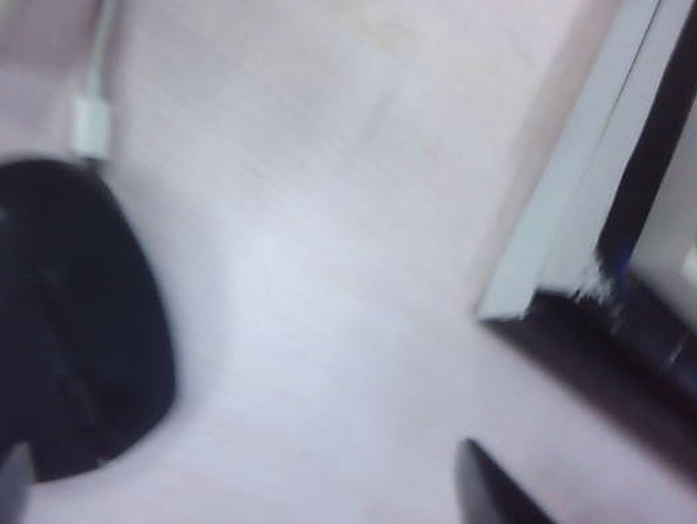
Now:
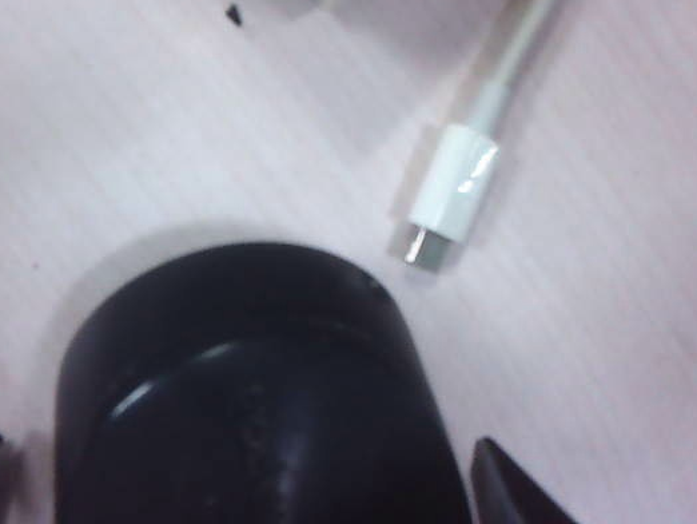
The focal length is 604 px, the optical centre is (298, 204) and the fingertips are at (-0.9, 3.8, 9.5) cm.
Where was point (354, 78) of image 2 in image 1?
[16, 91]
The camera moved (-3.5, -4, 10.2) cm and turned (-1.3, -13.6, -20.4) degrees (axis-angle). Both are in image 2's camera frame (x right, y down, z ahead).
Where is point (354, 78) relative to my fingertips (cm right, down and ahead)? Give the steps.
Same point in image 1: (16, 91)
Lens distortion: small
Without the rotation = (16, 91) rotated by (1.3, 13.6, 20.4) degrees = (226, 24)
Shift in x = 226 − 354 = -128 px
Pixels from centre = 226 − 298 = -72 px
Depth = (focal length × move right − pixels from centre × move ahead) / shift = (604 × (-3.5) − (-72) × 10.2) / (-128) = (-2114 − (-734.4)) / (-128) = -1379.6 / (-128) = 10.8 cm
Right of the camera = (x − centre x) × depth / focal length = (354 − 298) × 10.8 / 604 = 1.0 cm
Down from the camera = (y − centre y) × depth / focal length = (78 − 204) × 10.8 / 604 = -2.3 cm
Offset = (right, down, depth) − fingertips = (1.0, -2.3, 10.8) − (-0.9, 3.8, 9.5) = (1.9, -6.1, 1.3) cm
Would the fingertips close on that exact spot? no
